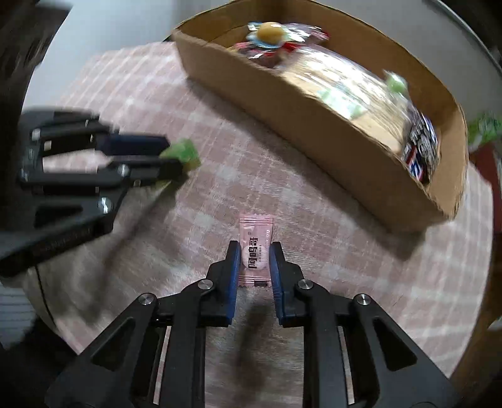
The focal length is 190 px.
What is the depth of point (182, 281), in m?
0.108
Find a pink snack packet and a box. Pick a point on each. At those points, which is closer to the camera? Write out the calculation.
Pink snack packet: pixel (255, 228), depth: about 11.7 cm
Box: pixel (351, 156), depth: about 9.1 cm
Compare the depths: 9.1 < 11.7
Answer: box
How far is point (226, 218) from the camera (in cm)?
11.8
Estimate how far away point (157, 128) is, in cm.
13.8
